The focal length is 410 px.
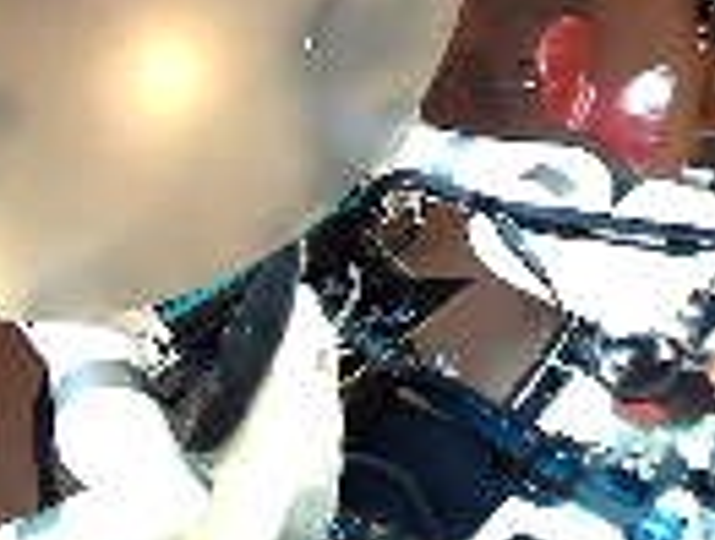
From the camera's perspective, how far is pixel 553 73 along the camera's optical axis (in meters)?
1.289

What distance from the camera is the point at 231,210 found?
0.404 meters

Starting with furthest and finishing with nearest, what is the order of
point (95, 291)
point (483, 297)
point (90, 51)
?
point (483, 297) > point (95, 291) > point (90, 51)

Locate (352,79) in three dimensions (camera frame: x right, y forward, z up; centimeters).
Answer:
(-0.8, 41.9, 20.5)

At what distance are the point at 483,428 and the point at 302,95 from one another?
69.3cm

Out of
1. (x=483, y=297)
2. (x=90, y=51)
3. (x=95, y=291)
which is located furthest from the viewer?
(x=483, y=297)

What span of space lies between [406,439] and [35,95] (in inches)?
30.09

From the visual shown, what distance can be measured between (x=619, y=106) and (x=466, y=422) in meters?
1.282

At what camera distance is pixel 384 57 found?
1.415 ft

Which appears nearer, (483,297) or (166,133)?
(166,133)

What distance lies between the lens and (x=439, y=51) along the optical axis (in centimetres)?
47.5

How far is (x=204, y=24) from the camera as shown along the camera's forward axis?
1.005ft

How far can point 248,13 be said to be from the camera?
322 millimetres

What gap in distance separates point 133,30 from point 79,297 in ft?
0.791

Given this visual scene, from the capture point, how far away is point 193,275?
1.347 ft

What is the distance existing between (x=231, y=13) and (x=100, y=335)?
0.327m

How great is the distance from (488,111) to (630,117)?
665 mm

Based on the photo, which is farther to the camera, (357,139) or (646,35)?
(646,35)

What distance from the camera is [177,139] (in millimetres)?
342

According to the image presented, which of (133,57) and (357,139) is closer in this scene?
(133,57)

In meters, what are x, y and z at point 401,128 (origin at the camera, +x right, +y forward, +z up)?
(0.054, 0.491, 0.173)

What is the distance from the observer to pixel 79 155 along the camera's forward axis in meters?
0.299

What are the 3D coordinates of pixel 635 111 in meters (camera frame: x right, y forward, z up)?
(1.046, 1.259, 0.522)
